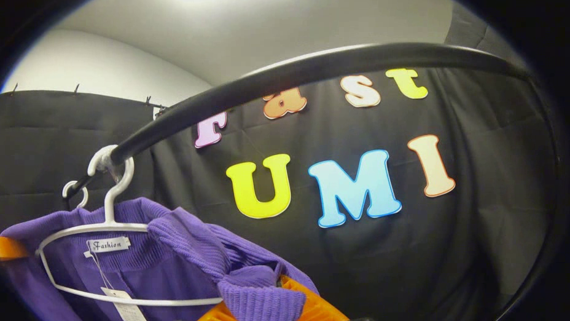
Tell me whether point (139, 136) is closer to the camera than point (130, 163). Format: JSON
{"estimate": true}
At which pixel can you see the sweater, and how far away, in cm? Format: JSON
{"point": [261, 309], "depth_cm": 6.8}
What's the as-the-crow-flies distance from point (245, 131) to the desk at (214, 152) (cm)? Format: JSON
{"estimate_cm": null}
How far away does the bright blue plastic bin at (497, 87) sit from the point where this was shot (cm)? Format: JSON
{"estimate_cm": null}
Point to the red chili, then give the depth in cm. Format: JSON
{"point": null, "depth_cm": null}
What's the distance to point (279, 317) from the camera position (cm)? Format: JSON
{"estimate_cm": 6.4}
